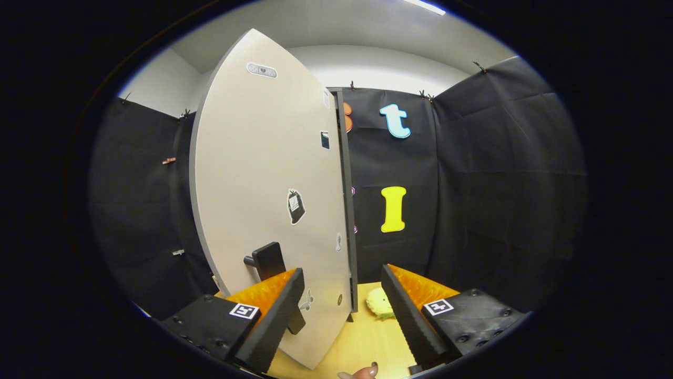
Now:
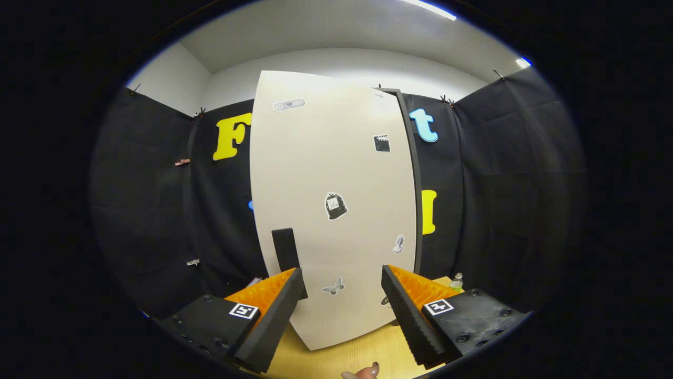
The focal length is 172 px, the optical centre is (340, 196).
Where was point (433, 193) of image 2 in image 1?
[402, 190]
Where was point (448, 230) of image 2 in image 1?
[420, 228]
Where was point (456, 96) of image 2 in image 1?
[437, 90]
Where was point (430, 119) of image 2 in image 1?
[403, 114]
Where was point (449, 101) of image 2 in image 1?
[428, 96]
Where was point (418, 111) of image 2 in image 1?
[390, 106]
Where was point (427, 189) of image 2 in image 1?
[394, 185]
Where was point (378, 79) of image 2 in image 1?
[357, 75]
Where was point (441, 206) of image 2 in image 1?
[412, 203]
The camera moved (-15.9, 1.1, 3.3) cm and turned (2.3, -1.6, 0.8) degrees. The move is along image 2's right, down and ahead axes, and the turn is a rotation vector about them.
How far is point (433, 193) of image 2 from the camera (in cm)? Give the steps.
Match in image 1: (402, 190)
Lens distortion: too large to triangulate
Depth ≈ 90.7 cm
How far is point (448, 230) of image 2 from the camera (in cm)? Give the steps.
Match in image 1: (420, 228)
Lens distortion: too large to triangulate
Depth ≈ 93.1 cm
